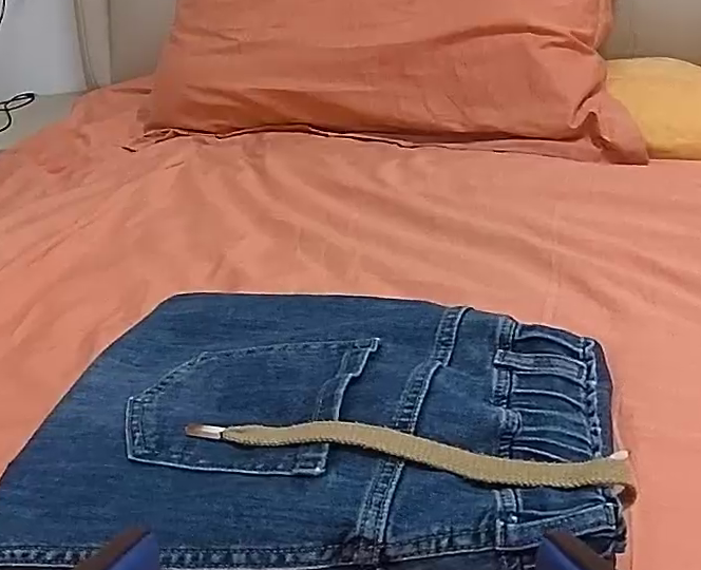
- For this image, determine the depth of the spot at pixel (207, 168).
- approximately 96.1 centimeters
- Please compute the straight-line distance between the spot at pixel (208, 357) and the spot at pixel (18, 502).
- approximately 16.1 centimeters
- Compute the depth of the spot at pixel (18, 502) in camera coordinates.
- approximately 40.3 centimeters
- Which object lies further away from the lens, the spot at pixel (654, 471) or the spot at pixel (297, 569)?
- the spot at pixel (654, 471)
- Looking at this photo, is the spot at pixel (289, 60) or the spot at pixel (375, 445) farther from where the picture was taken?
- the spot at pixel (289, 60)
